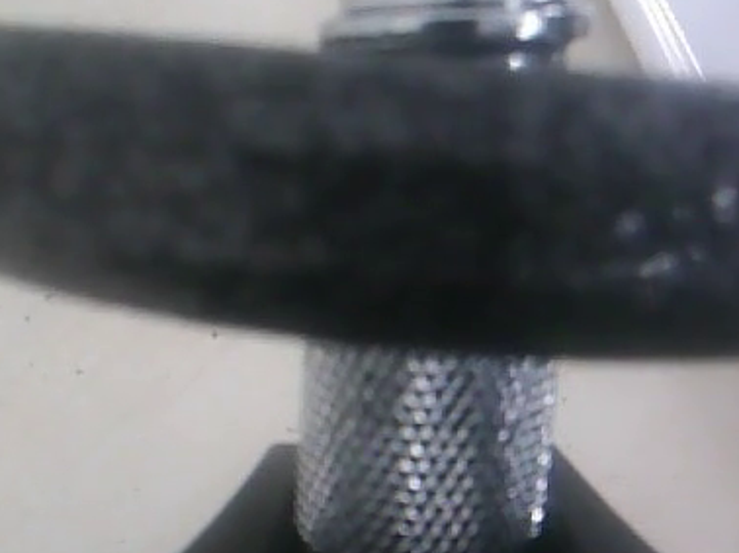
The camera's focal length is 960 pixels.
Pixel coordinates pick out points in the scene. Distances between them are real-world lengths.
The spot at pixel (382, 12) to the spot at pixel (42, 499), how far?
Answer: About 17.3 centimetres
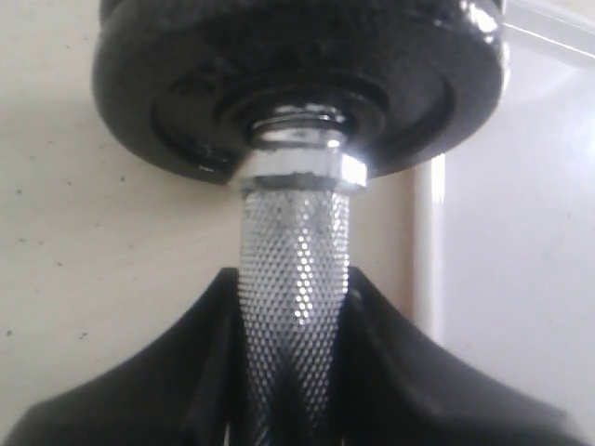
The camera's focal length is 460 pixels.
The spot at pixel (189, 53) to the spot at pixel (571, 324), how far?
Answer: About 20.8 centimetres
